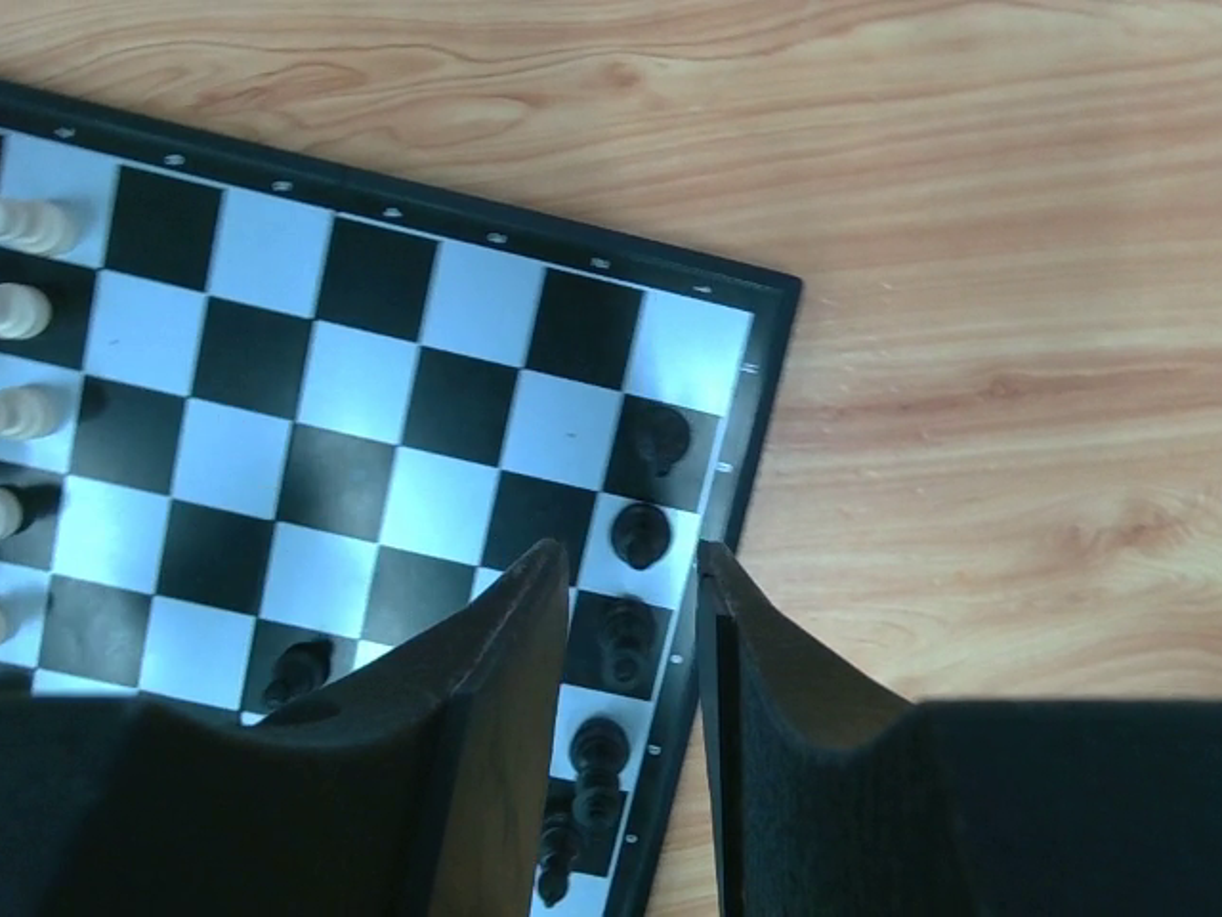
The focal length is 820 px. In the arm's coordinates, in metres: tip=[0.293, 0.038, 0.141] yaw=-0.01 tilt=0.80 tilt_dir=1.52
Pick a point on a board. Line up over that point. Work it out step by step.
Board: pixel (358, 358)
Where the gripper would land: (630, 492)
Error right in the picture: about -0.082 m
Error up in the picture: about 0.041 m
Picture right, in the arm's axes = (cos(yaw), sin(yaw)) = (cos(-0.01), sin(-0.01)) = (1.000, -0.010)
Picture up, in the arm's axes = (-sin(yaw), cos(yaw)) = (0.010, 1.000)
Move = error right * picture right + error up * picture up = -0.082 * (1.000, -0.010) + 0.041 * (0.010, 1.000) = (-0.082, 0.042) m
Target = tip + move = (0.293, 0.038) + (-0.082, 0.042) = (0.211, 0.080) m
Distance to move = sqrt((-0.082)^2 + 0.042^2) = 0.092 m
Lined up before moving (within 0.02 m)? 0.092 >= 0.02, so no
